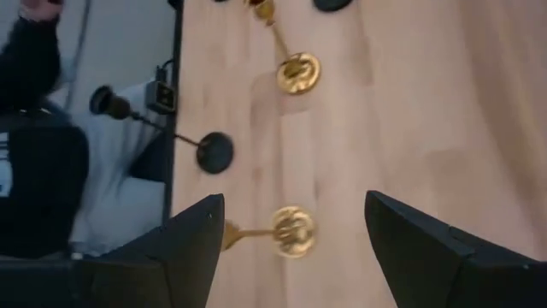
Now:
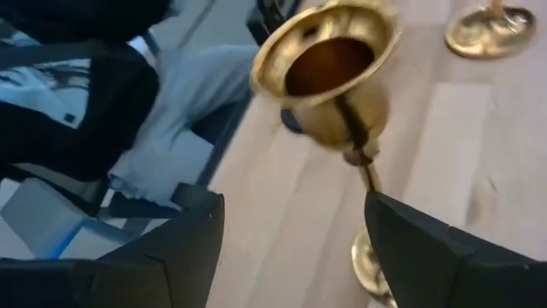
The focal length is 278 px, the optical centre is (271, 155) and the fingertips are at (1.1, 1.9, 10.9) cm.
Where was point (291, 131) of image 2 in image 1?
[209, 172]
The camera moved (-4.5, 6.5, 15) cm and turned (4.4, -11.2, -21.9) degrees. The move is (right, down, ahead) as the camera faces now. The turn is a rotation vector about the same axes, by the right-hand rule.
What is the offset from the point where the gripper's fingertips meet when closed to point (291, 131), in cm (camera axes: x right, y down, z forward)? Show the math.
Same point in image 1: (209, 172)
Lens distortion: small
Corrected for the turn = (209, 172) rotated by (-4.4, 11.2, 21.9) degrees = (257, 179)
Disparity in y = 179 - 131 = 48 px
Pixels from centre = 179 - 155 = 24 px
Depth = (focal length × move down - pixels from centre × move ahead) / disparity = (278 × 6.5 - 24 × 15) / 48 = (1807 - 360) / 48 = 1447 / 48 = 30.1 cm
Right of the camera = (x - centre x) × depth / focal length = (291 - 271) × 30.1 / 278 = 2.2 cm
Down from the camera = (y - centre y) × depth / focal length = (131 - 155) × 30.1 / 278 = -2.6 cm
From the fingertips = (right, down, depth) - fingertips = (2.2, -2.6, 30.1) - (1.1, 1.9, 10.9) = (1.1, -4.5, 19.2) cm
Would the fingertips close on that exact spot? no
